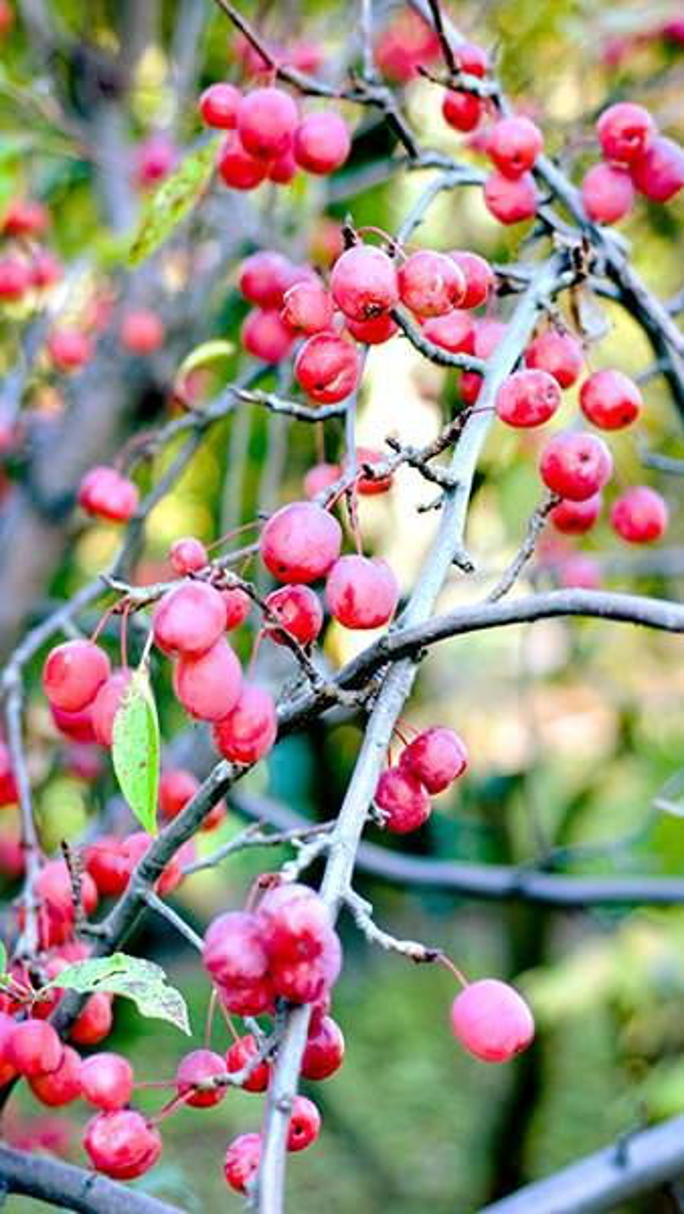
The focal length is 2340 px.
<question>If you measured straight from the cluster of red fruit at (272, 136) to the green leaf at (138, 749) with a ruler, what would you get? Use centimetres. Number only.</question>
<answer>26.8</answer>
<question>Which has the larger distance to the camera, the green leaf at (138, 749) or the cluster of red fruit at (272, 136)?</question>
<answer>cluster of red fruit</answer>
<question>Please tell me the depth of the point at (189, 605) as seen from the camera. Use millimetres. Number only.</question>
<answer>546</answer>
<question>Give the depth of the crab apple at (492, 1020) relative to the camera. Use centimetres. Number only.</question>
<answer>56.5</answer>
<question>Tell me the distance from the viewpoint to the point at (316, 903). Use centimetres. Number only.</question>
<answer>50.1</answer>
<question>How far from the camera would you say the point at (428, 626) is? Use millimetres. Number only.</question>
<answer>540</answer>
